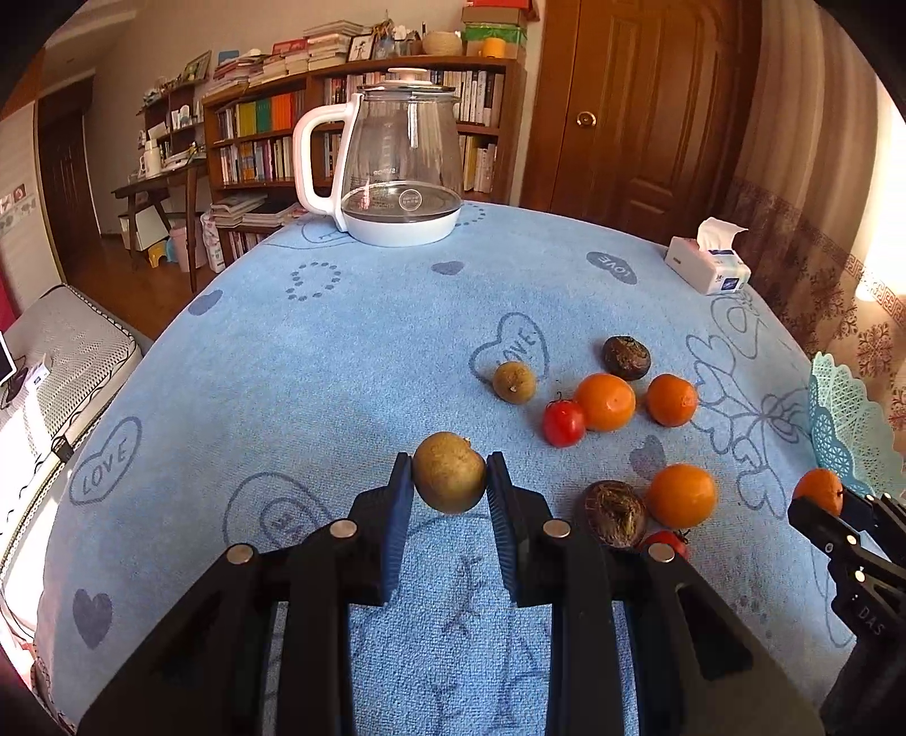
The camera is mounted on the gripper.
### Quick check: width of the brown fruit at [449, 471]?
2.4 cm

